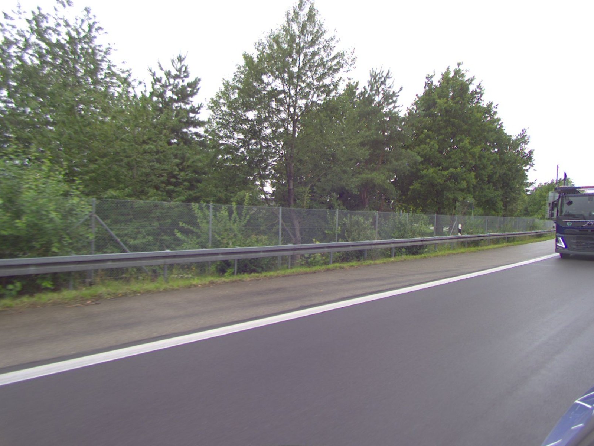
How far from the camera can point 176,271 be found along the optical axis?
9471 millimetres

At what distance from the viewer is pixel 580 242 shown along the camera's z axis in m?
15.4

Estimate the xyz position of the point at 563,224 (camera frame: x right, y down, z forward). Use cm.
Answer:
(1130, 5, 1586)

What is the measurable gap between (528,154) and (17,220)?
131 ft

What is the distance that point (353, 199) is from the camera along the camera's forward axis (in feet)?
75.0

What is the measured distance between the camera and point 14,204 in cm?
723

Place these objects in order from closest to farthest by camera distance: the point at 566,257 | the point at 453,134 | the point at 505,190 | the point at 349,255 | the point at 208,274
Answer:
the point at 208,274
the point at 349,255
the point at 566,257
the point at 453,134
the point at 505,190

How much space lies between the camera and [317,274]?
1030 centimetres

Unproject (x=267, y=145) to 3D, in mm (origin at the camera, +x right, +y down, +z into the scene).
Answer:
(-1203, -3053, 15092)

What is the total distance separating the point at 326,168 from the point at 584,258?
12569mm

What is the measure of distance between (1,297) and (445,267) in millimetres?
11598

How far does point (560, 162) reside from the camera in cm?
1593

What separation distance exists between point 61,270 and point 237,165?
33.1ft

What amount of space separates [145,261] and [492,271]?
32.5 feet

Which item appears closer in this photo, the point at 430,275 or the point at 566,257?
the point at 430,275

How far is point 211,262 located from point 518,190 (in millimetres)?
35734

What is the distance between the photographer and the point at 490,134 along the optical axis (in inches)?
1082

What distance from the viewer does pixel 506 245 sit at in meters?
22.9

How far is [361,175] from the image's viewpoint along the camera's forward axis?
19550 millimetres

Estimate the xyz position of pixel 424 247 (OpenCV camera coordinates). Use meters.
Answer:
(6.02, 1.13, 17.55)

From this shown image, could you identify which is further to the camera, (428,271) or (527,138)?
(527,138)

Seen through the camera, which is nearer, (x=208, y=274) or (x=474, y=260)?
(x=208, y=274)

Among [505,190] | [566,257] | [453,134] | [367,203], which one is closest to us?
[566,257]
